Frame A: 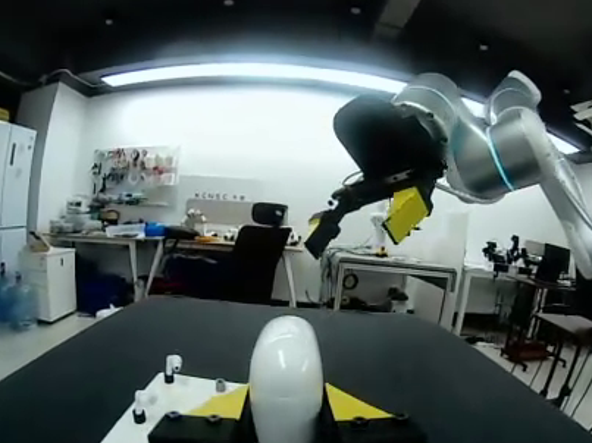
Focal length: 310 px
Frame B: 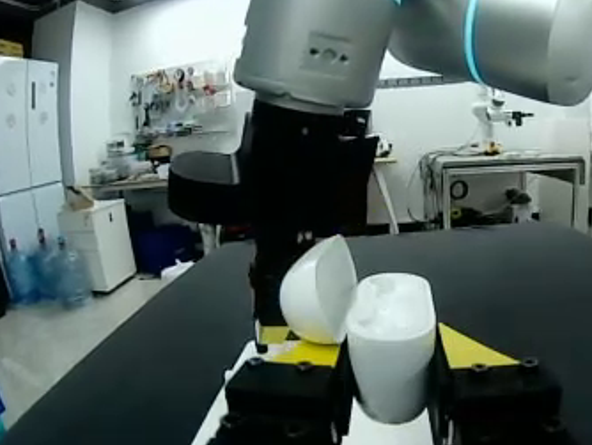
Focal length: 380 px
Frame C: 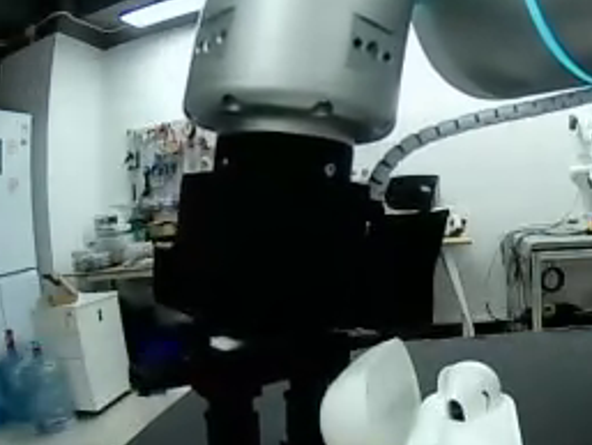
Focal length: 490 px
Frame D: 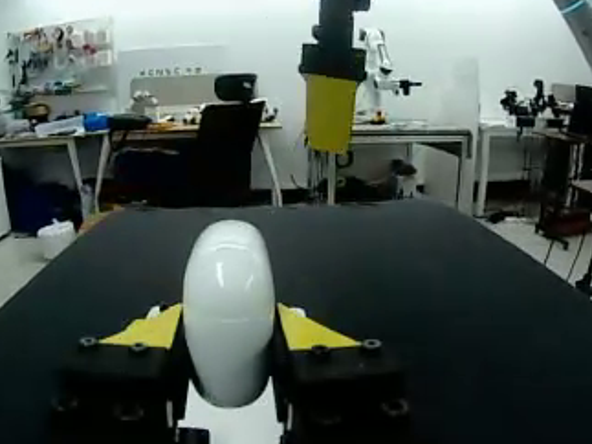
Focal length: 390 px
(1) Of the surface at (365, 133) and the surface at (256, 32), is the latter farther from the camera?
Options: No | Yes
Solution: Yes
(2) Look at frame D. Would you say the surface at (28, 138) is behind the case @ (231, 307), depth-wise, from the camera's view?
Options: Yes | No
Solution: Yes
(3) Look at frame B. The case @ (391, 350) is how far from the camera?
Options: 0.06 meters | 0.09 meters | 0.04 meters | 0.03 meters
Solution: 0.09 meters
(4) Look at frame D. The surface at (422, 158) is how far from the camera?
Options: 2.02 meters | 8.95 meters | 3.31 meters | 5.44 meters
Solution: 3.31 meters
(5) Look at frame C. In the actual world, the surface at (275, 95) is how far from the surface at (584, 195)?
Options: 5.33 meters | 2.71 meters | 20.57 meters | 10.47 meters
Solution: 2.71 meters
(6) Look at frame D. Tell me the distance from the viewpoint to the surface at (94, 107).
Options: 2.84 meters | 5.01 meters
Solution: 2.84 meters
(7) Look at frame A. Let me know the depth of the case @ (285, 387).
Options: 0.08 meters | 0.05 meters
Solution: 0.08 meters
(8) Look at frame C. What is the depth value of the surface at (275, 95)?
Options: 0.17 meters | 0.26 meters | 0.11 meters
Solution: 0.17 meters
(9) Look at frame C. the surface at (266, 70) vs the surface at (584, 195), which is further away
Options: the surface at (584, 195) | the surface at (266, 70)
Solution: the surface at (584, 195)
